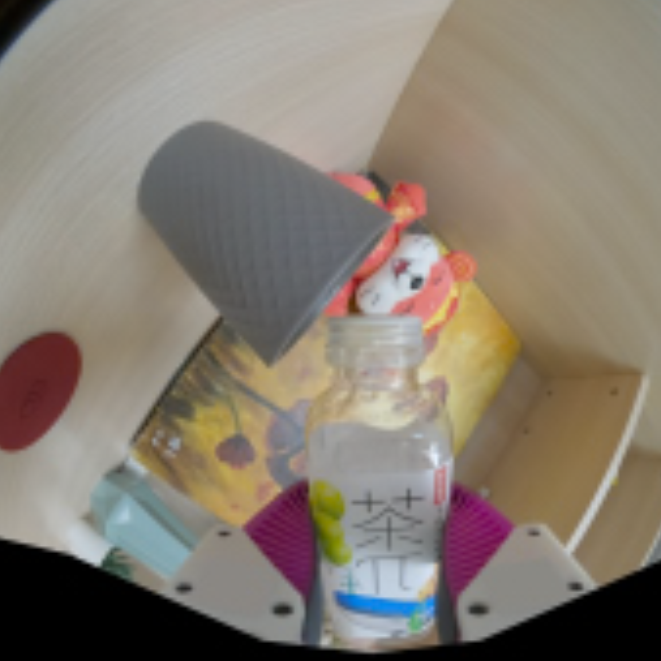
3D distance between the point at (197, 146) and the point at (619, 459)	0.530 m
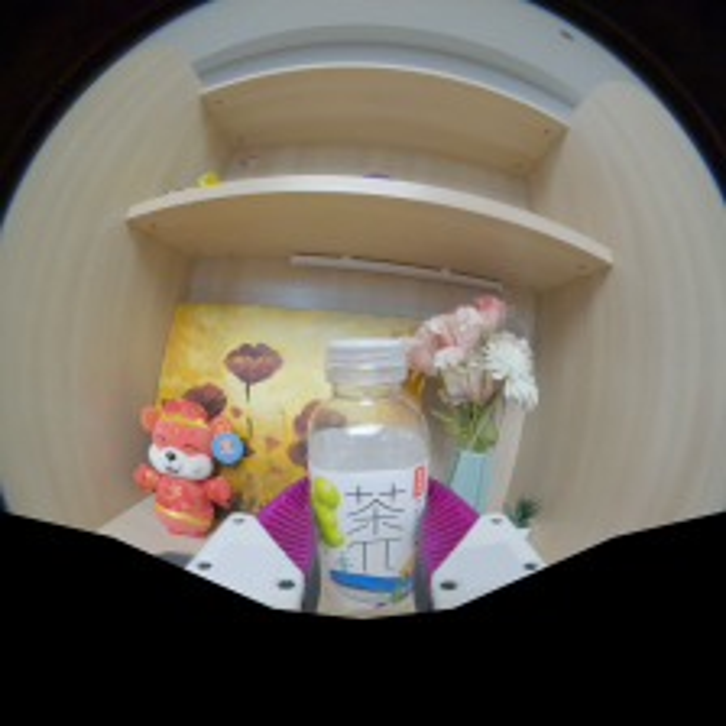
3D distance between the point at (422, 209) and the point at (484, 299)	0.142 m
